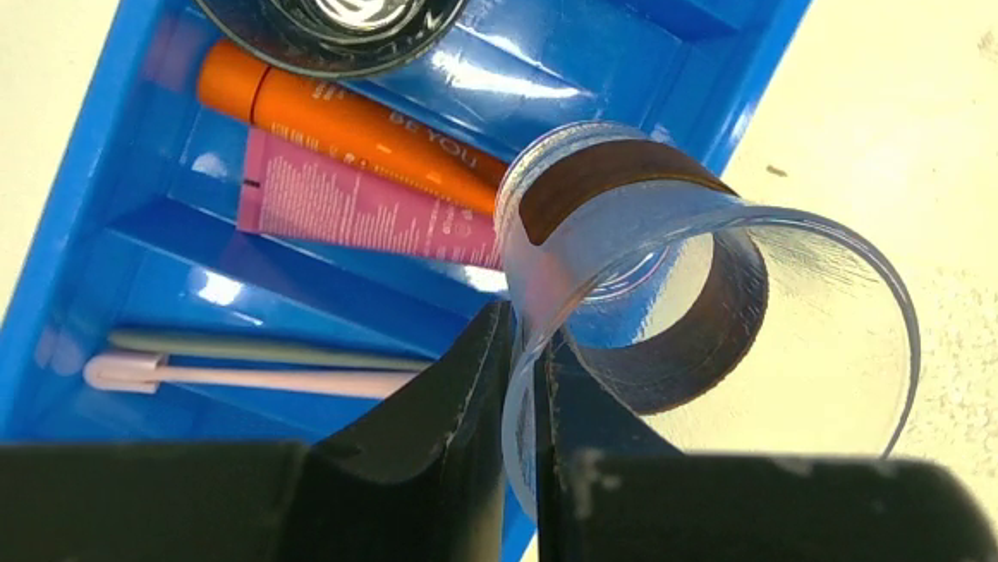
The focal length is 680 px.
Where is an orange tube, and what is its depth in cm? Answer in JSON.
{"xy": [315, 114], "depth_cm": 24.6}
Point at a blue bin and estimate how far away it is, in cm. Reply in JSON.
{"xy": [658, 31], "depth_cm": 30.3}
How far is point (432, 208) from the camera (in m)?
0.270
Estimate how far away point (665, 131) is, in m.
0.286
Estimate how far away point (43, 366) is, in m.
0.231
